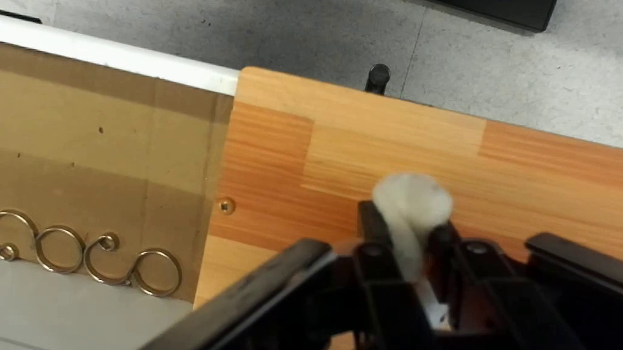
**Question:** Compared with the surface at (96, 322), is the surface at (586, 160) farther from the camera? (Y/N)
**Answer:** N

**Question:** What distance is the surface at (523, 316) from the camera at?
**Answer:** 3.4 inches

**Question:** Please determine how far apart the surface at (586, 160) and the surface at (602, 164) are.
**Answer:** 0.3 inches

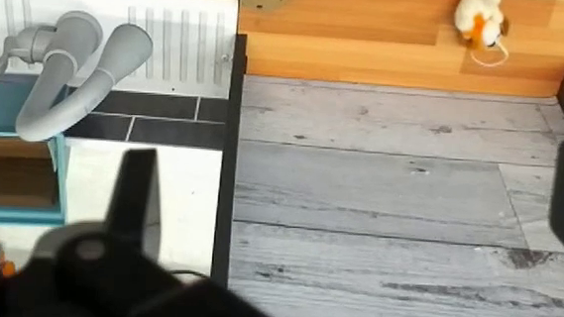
**Question:** What distance is the surface at (267, 265) from the camera at?
**Answer:** 23.5 inches

**Question:** Please determine how far apart the surface at (472, 83) and the surface at (388, 172) are.
**Answer:** 6.8 inches

